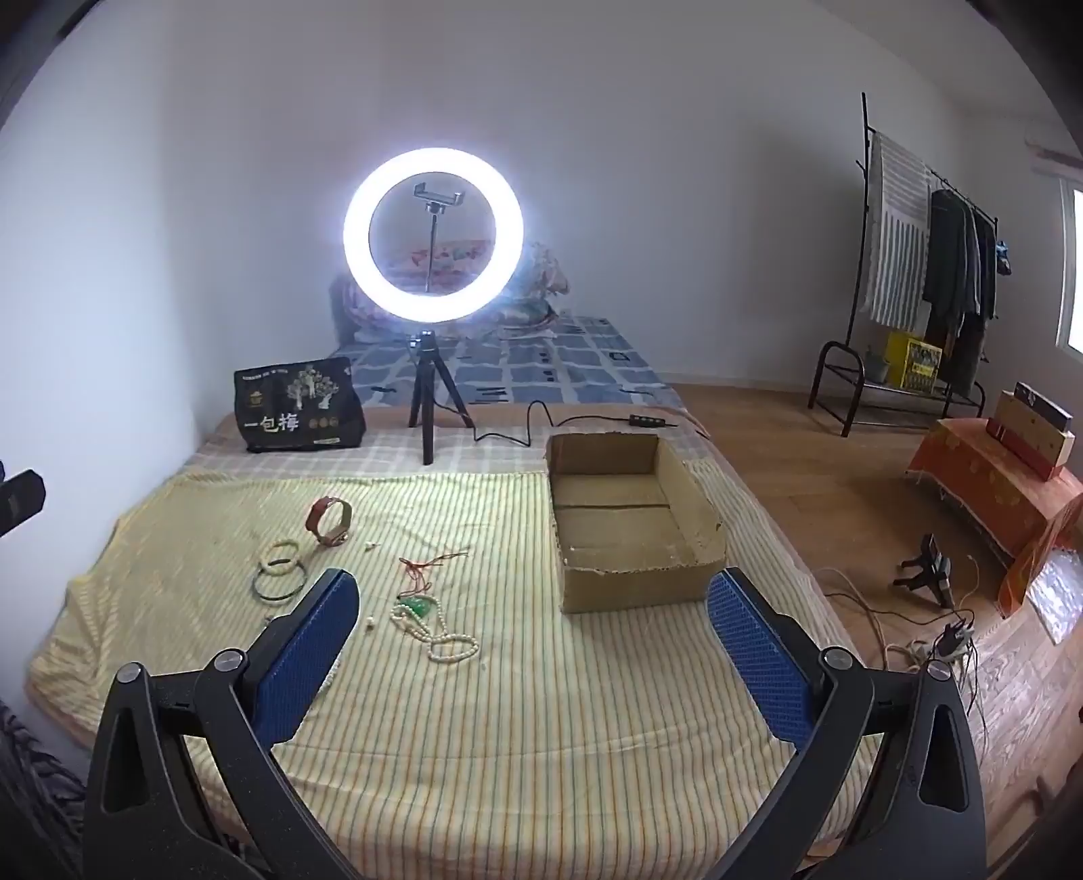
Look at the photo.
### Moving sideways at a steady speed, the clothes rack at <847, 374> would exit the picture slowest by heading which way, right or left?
Left

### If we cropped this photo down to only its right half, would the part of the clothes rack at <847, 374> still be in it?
Yes

